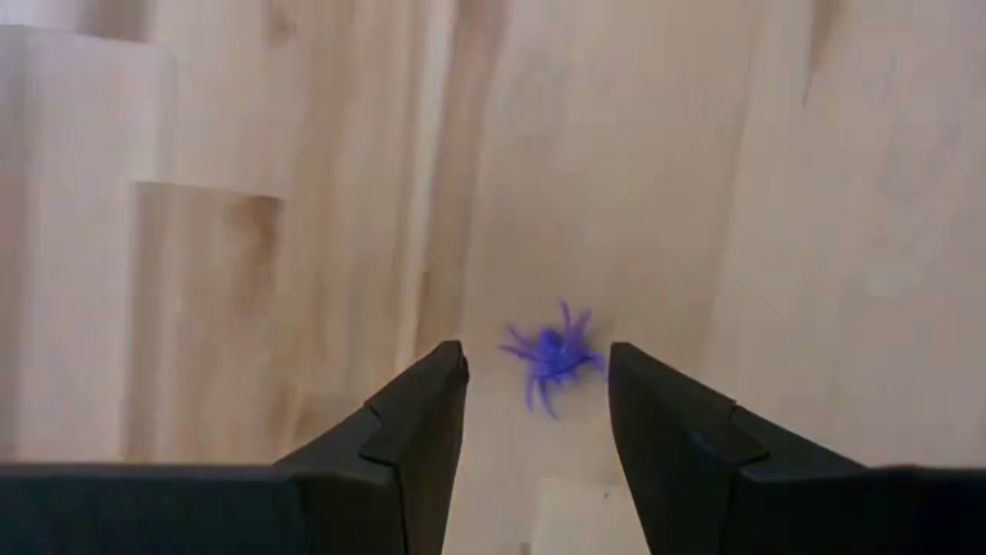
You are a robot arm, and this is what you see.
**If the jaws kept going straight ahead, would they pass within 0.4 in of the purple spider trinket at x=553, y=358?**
no

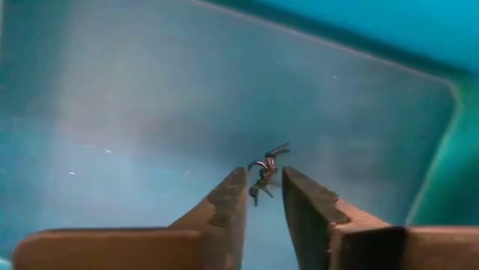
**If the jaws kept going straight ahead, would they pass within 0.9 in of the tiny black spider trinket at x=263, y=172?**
yes

